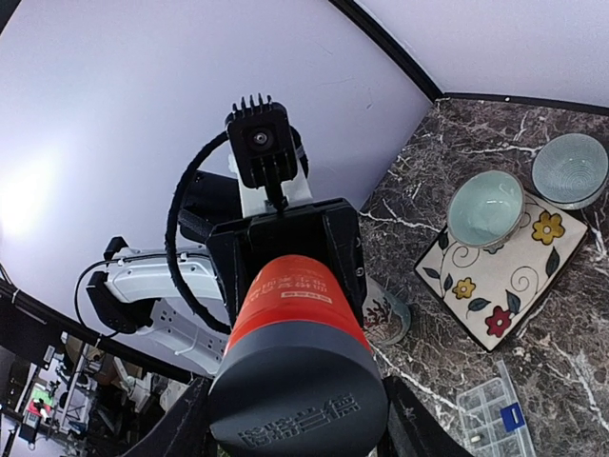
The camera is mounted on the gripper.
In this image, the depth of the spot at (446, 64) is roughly 60.5 cm.
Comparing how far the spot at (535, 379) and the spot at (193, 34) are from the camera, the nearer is the spot at (535, 379).
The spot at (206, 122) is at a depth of 63.5 cm.
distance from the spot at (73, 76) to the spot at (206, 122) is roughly 31.2 cm
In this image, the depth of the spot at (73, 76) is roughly 51.4 cm.
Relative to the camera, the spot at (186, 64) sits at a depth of 58.1 cm.
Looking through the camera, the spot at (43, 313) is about 63.8 cm away.
